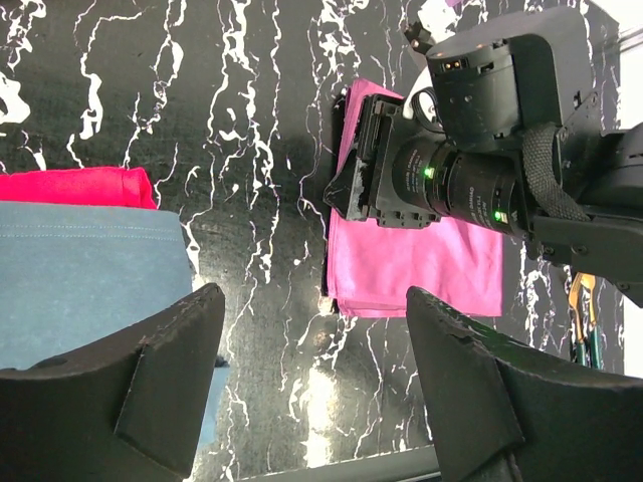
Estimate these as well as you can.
Prompt: Distance of the spot at 547,194 from the lens?
Response: 192 millimetres

Prompt: Distance of the spot at 324,443 from the lens?
Response: 382 millimetres

Prompt: Distance of the spot at 388,53 from the lens?
Response: 450 millimetres

Prompt: Distance of the spot at 222,198 from the lens?
Response: 348 millimetres

Prompt: Distance of the spot at 89,281 from the lens?
Response: 248 millimetres

Prompt: Distance of the spot at 196,17 from the lens?
Response: 346 millimetres

